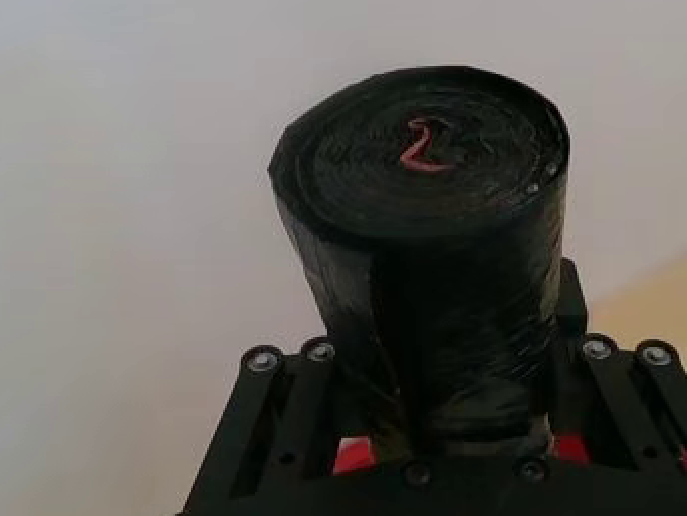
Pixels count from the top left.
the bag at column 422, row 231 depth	11 centimetres.
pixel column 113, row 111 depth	30 centimetres.
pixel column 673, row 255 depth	53 centimetres.
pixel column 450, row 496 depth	11 centimetres.
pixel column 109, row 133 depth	30 centimetres.
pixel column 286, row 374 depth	16 centimetres.
